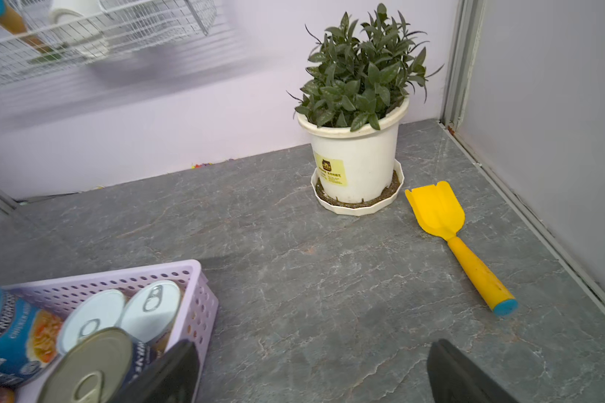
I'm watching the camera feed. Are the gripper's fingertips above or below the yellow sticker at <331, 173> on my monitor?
Below.
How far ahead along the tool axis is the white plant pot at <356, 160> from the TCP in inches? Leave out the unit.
11.7
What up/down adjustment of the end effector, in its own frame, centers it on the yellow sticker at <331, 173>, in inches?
down by 1.3
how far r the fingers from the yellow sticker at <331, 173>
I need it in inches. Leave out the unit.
12.6
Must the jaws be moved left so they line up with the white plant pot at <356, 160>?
No.
